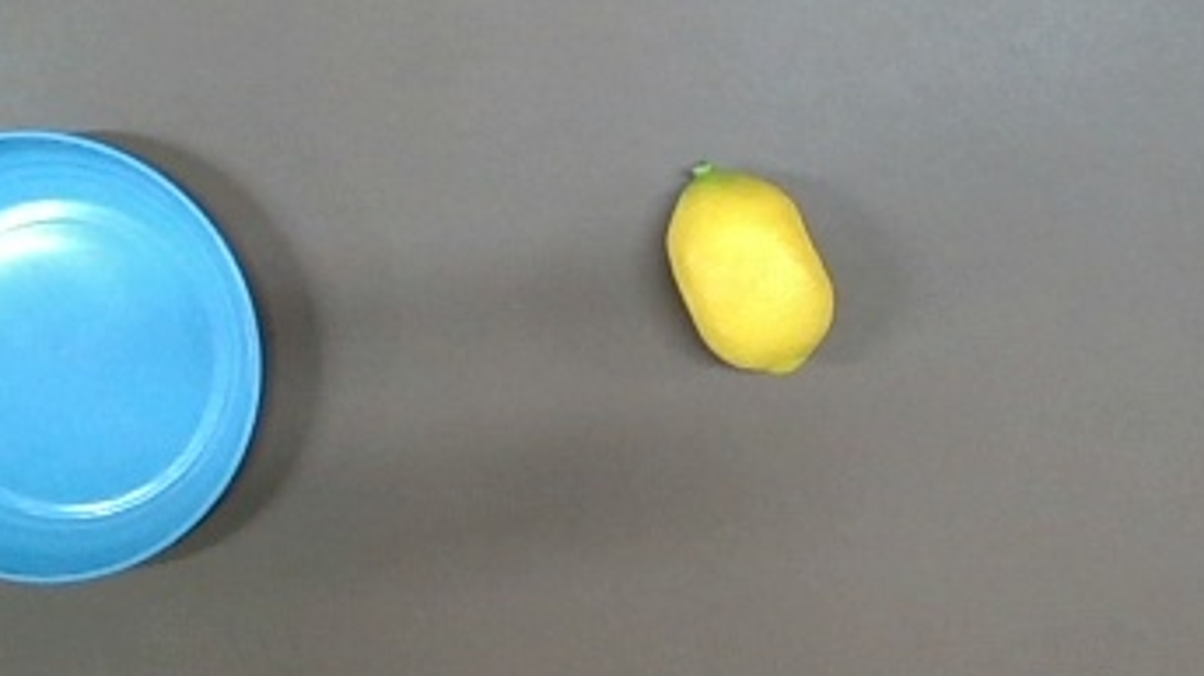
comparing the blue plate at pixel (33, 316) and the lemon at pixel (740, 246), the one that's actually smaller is the lemon.
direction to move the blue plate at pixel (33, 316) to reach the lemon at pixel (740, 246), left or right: right
